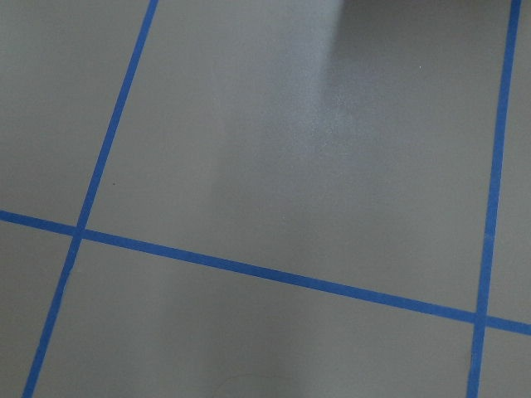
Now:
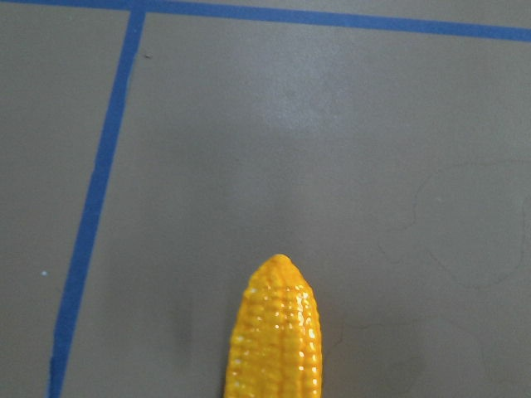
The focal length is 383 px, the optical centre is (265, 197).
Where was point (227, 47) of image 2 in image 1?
[126, 271]
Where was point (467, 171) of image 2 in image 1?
[255, 379]
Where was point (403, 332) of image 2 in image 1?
out of view
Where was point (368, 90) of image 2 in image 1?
[207, 313]
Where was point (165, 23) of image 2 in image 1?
[92, 249]
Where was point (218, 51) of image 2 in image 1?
[120, 273]
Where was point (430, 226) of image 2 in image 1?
out of view
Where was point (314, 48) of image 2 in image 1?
[180, 278]
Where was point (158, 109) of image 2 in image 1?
[79, 309]
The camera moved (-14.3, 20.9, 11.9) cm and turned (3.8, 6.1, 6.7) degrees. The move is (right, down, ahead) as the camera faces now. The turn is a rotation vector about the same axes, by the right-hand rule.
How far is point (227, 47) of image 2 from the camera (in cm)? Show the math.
Match in image 1: (126, 271)
Lens distortion: small
Corrected for the turn = (126, 271) rotated by (-3.8, -6.1, -6.7) degrees = (87, 321)
Disparity in y = 321 − 47 = 274 px
Pixels from centre = 321 − 197 = 124 px
Depth = (focal length × move down − pixels from centre × move ahead) / disparity = (383 × 20.9 − 124 × 11.9) / 274 = (8004.7 − 1475.6) / 274 = 6529.1 / 274 = 23.8 cm
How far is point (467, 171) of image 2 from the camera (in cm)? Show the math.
Match in image 1: (255, 379)
Lens distortion: small
Corrected for the turn = (255, 379) rotated by (-3.8, -6.1, -6.7) degrees = (237, 415)
Disparity in y = 415 − 171 = 244 px
Pixels from centre = 415 − 197 = 218 px
Depth = (focal length × move down − pixels from centre × move ahead) / disparity = (383 × 20.9 − 218 × 11.9) / 244 = (8004.7 − 2594.2) / 244 = 5410.5 / 244 = 22.2 cm
